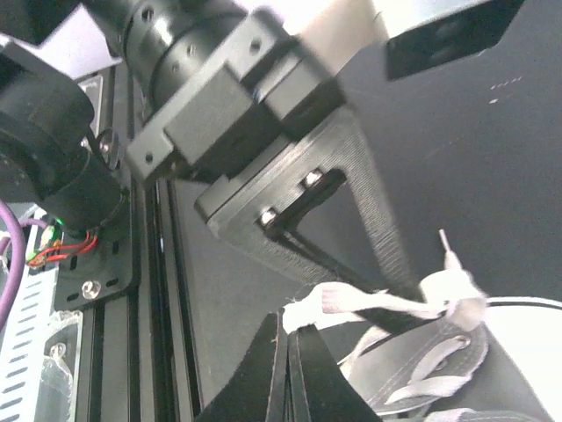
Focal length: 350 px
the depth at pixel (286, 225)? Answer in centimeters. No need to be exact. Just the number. 14
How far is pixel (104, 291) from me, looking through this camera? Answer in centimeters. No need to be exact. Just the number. 28
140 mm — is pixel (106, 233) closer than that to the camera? nope
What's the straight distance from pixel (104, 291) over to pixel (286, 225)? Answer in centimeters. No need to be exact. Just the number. 21
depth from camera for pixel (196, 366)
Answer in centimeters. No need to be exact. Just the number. 24
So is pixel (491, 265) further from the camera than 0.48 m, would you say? nope
